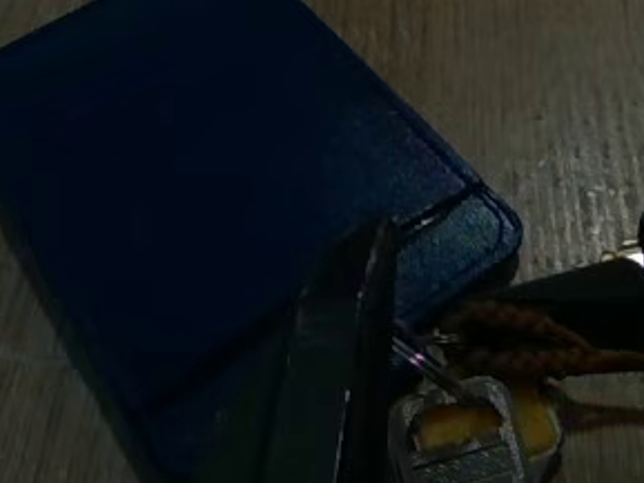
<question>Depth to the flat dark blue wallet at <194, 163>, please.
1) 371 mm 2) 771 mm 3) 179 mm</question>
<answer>3</answer>
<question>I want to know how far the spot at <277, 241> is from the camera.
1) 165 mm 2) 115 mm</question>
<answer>1</answer>
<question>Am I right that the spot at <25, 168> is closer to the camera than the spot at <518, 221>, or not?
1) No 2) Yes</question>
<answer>1</answer>
